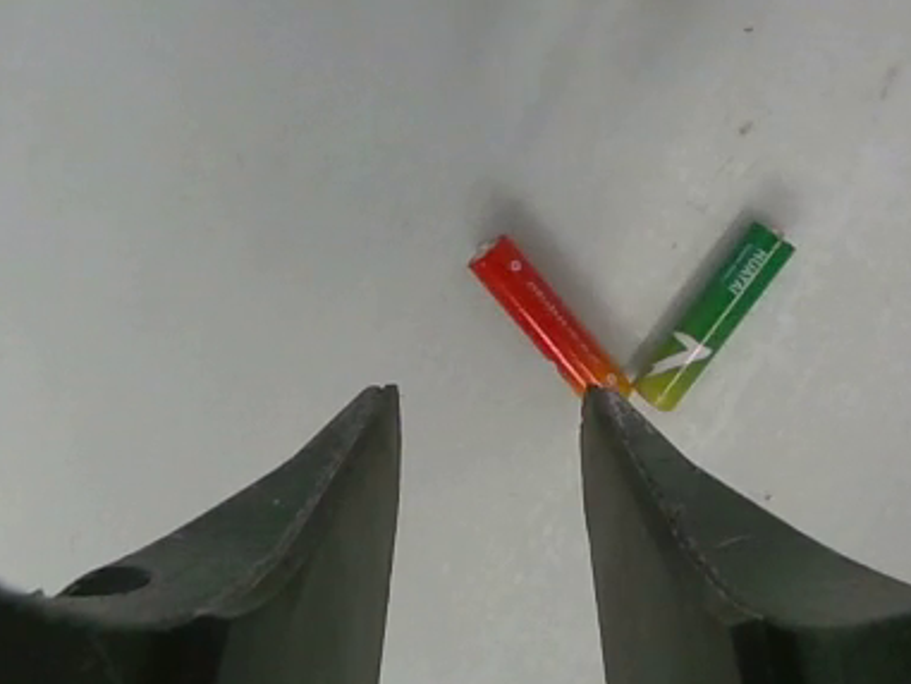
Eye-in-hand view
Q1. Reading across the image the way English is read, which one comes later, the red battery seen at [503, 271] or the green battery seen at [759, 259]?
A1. the green battery

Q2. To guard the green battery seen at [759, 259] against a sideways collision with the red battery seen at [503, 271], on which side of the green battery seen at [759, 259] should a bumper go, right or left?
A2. left

